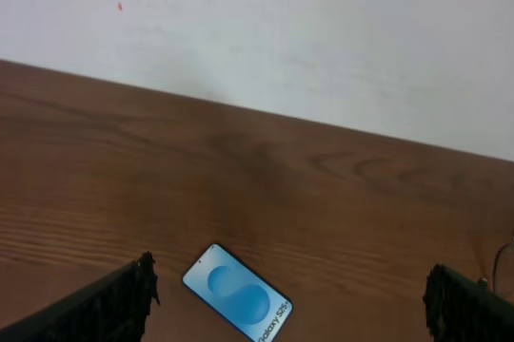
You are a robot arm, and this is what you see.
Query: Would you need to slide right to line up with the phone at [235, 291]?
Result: Nope.
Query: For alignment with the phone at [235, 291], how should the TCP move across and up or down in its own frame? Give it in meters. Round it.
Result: Left 0.08 meters, down 0.29 meters.
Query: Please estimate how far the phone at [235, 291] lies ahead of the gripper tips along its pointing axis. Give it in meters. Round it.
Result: 0.26 meters.
